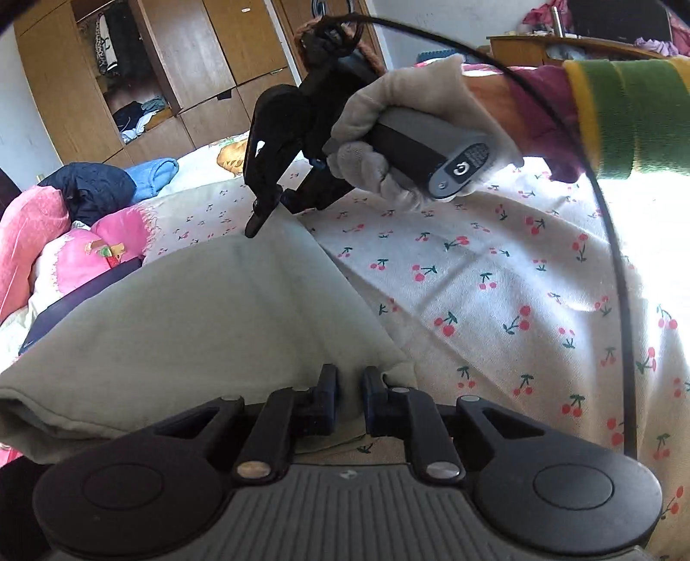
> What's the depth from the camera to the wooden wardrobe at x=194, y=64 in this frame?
Somewhere near 1447 millimeters.
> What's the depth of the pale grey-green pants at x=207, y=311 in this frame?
Somewhere near 188 millimeters.
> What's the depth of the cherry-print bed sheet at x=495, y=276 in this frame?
Somewhere near 176 millimeters.
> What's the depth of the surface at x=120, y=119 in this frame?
Somewhere near 1535 millimeters.
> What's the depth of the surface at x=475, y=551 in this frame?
Somewhere near 37 millimeters.
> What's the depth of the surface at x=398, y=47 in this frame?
Somewhere near 2344 millimeters.
